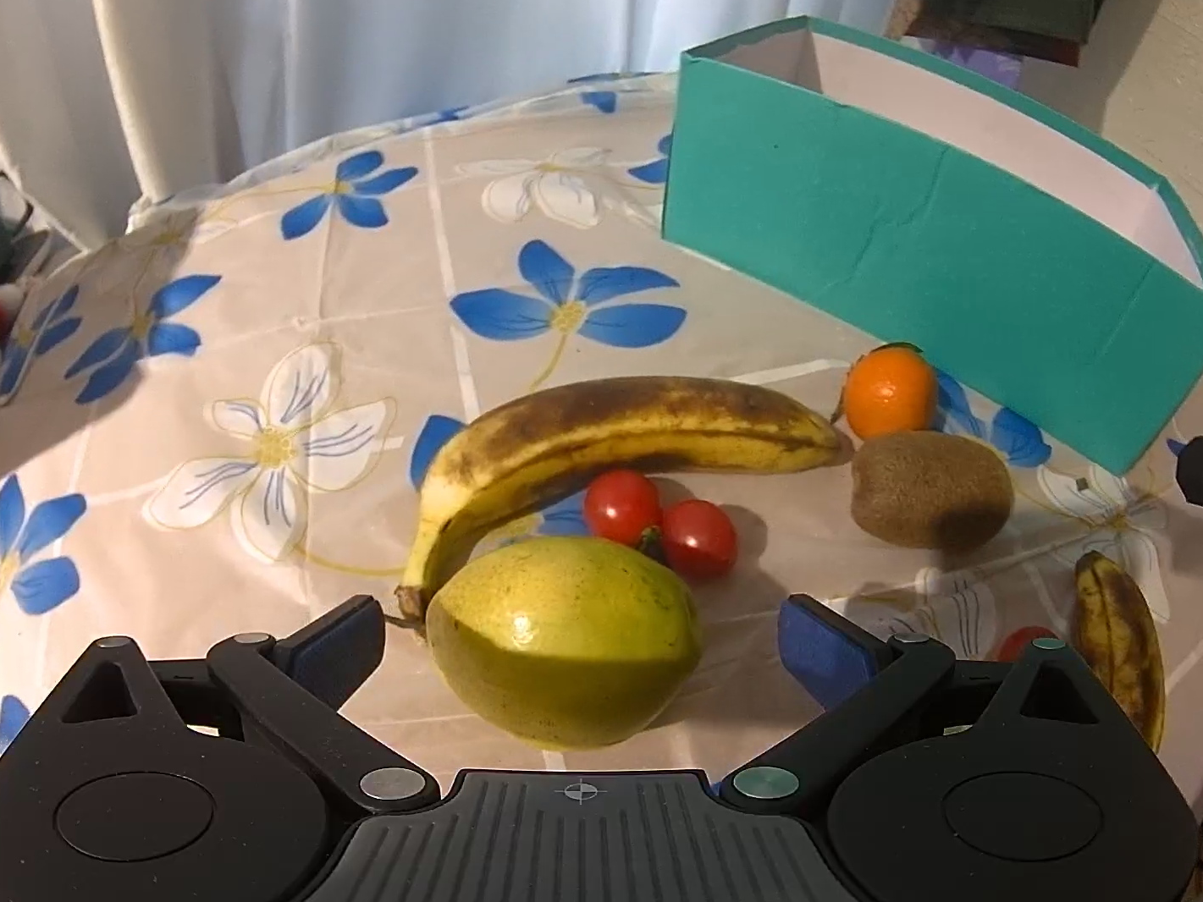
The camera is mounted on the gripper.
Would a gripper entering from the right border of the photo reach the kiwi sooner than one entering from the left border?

yes

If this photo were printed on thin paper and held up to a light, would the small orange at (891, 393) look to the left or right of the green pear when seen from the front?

right

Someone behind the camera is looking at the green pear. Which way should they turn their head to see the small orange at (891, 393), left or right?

right

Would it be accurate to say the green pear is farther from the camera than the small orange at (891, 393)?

no

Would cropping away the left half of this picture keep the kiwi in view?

yes

